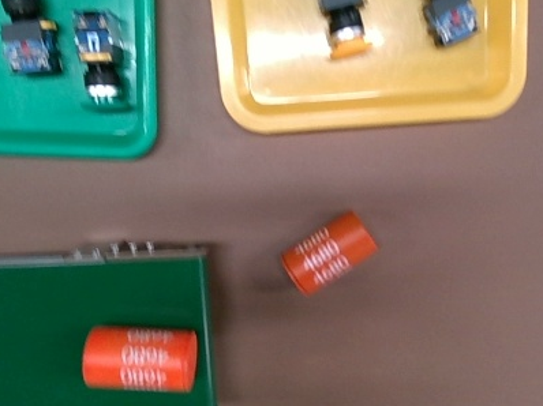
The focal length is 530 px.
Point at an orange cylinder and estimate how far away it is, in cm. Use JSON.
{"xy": [123, 356], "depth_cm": 42.7}
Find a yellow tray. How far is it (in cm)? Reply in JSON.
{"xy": [280, 82], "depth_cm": 47.3}
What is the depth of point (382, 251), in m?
0.516
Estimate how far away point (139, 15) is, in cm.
44.8
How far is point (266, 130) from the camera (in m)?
0.461
